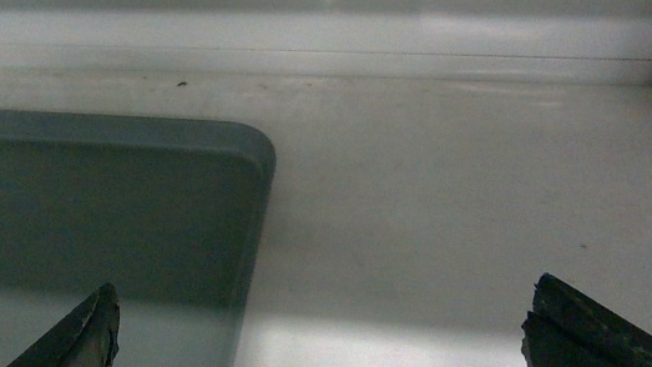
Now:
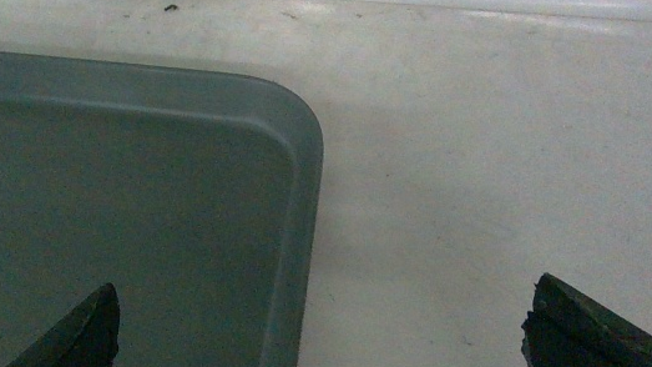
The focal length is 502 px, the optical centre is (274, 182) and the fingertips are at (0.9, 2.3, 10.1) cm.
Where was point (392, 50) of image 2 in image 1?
[330, 106]
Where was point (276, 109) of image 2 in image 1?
[248, 141]
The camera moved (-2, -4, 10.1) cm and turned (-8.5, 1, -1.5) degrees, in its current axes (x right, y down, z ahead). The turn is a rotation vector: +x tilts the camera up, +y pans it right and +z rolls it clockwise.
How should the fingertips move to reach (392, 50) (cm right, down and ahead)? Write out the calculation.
Match in image 1: (330, 106)
Lens distortion: small
Without the rotation = (330, 106) rotated by (8.5, -1, 1.5) degrees = (326, 29)
Disparity in x = 326 − 392 = -66 px
Pixels from centre = 326 − 274 = 52 px
Depth = (focal length × move right − pixels from centre × move ahead) / disparity = (502 × (-2) − 52 × 10.1) / (-66) = (-1004 − 525.2) / (-66) = -1529.2 / (-66) = 23.2 cm
Right of the camera = (x − centre x) × depth / focal length = (392 − 274) × 23.2 / 502 = 5.5 cm
Down from the camera = (y − centre y) × depth / focal length = (50 − 182) × 23.2 / 502 = -6.1 cm
From the fingertips = (right, down, depth) − fingertips = (5.5, -6.1, 23.2) − (0.9, 2.3, 10.1) = (4.6, -8.4, 13.1) cm
Is that point where the fingertips would close? no
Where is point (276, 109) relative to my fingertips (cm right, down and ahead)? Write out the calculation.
Match in image 1: (248, 141)
Lens distortion: small
Without the rotation = (248, 141) rotated by (8.5, -1, 1.5) degrees = (241, 64)
Disparity in y = 64 − 109 = -45 px
Pixels from centre = 64 − 182 = -118 px
Depth = (focal length × move down − pixels from centre × move ahead) / disparity = (502 × (-4) − (-118) × 10.1) / (-45) = (-2008 − (-1191.8)) / (-45) = -816.2 / (-45) = 18.1 cm
Right of the camera = (x − centre x) × depth / focal length = (276 − 274) × 18.1 / 502 = 0.1 cm
Down from the camera = (y − centre y) × depth / focal length = (109 − 182) × 18.1 / 502 = -2.6 cm
From the fingertips = (right, down, depth) − fingertips = (0.1, -2.6, 18.1) − (0.9, 2.3, 10.1) = (-0.8, -4.9, 8.0) cm
Is that point where the fingertips would close? no
